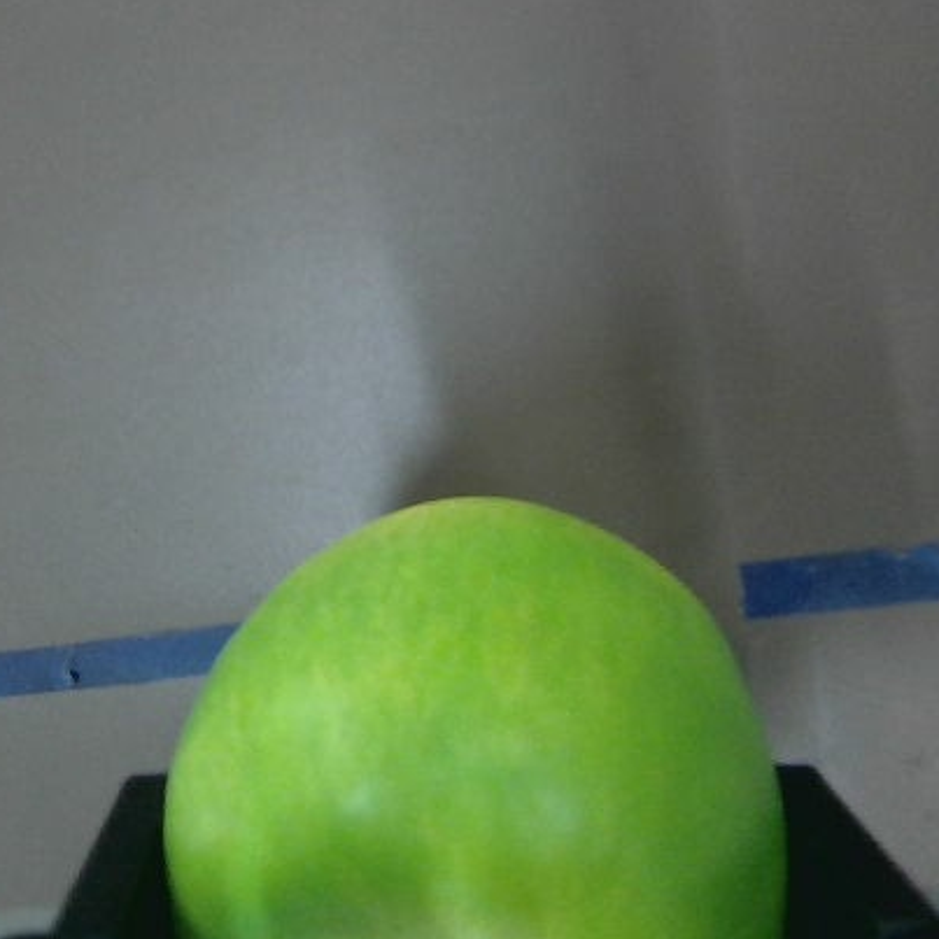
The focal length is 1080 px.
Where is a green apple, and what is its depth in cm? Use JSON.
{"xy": [476, 753], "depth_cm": 12.4}
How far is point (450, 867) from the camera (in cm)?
12.3
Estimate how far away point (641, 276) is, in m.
0.17
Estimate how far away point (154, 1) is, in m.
0.18
